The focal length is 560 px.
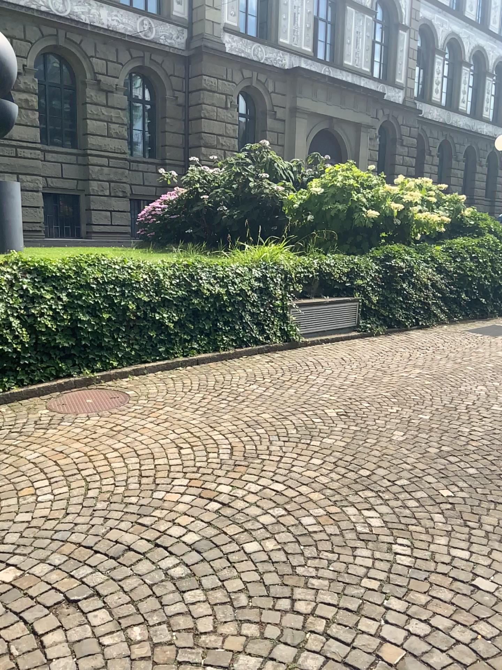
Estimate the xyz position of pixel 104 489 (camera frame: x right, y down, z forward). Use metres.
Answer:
(-0.92, 1.02, 3.53)

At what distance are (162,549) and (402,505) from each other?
151 cm

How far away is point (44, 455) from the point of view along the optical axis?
411cm

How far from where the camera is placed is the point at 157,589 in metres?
2.58

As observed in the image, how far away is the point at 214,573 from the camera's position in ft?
8.85

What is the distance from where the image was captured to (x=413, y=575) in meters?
2.71

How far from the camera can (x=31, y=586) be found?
261 centimetres

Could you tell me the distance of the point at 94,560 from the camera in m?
2.79

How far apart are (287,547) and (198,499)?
2.36ft

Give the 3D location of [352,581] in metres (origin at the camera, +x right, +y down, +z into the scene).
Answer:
(0.49, 1.20, 2.65)

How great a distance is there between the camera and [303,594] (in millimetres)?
2551

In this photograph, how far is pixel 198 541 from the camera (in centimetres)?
297

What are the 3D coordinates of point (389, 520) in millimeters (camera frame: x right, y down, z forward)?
(810, 1120, 3244)

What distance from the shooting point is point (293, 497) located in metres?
3.52
